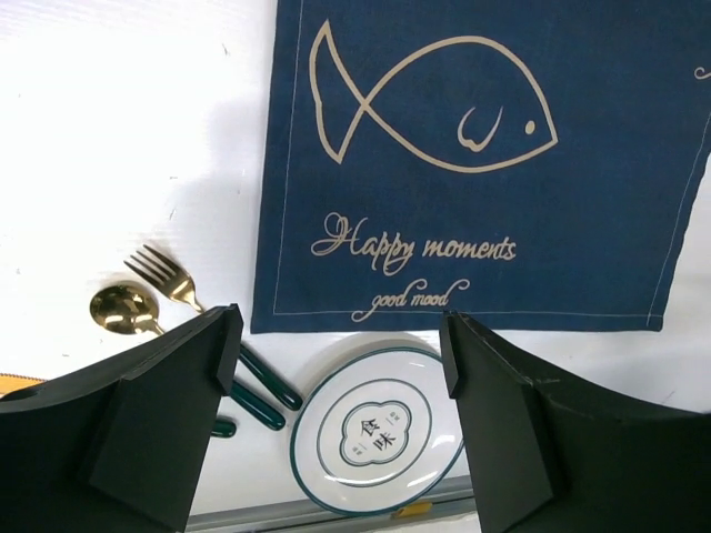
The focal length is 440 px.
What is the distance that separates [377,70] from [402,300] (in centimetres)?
19.2

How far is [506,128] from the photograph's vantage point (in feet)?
1.244

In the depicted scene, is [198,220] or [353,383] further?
[353,383]

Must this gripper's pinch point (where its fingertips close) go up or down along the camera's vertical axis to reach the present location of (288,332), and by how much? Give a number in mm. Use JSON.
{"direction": "down", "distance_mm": 36}

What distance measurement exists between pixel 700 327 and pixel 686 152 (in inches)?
8.83

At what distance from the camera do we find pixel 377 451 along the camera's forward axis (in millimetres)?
425

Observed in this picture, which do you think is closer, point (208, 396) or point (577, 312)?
point (208, 396)

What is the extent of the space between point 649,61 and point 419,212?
26.9 centimetres

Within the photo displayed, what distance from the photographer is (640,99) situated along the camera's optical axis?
1.360 ft

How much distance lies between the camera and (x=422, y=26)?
0.335 metres

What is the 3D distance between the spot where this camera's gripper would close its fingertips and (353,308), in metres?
0.232

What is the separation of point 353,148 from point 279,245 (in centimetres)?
9.7

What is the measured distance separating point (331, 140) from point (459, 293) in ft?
0.600

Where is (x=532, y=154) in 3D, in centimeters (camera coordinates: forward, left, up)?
(39.4, -16.1, 10.5)

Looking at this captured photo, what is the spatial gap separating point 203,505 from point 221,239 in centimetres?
24.4

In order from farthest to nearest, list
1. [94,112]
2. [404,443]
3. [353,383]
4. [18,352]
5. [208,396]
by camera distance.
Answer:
1. [404,443]
2. [353,383]
3. [18,352]
4. [94,112]
5. [208,396]

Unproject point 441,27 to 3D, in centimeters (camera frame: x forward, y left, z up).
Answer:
(34.0, -6.8, 19.1)

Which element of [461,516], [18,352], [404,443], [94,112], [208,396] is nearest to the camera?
[208,396]

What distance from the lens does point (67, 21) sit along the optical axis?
0.884 ft

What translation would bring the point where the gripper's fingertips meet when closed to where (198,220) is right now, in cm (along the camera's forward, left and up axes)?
(17.5, 11.1, 5.4)

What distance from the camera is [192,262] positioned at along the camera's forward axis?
0.331 metres

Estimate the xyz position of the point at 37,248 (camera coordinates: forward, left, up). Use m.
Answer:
(0.297, 0.219, 0.015)

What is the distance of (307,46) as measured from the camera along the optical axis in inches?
12.39

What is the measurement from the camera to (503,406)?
9.4 cm

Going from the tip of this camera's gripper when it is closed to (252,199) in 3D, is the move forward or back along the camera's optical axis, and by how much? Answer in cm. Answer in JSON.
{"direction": "forward", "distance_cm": 18.3}

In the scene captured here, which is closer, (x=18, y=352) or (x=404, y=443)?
(x=18, y=352)

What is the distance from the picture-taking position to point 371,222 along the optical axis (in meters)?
0.365
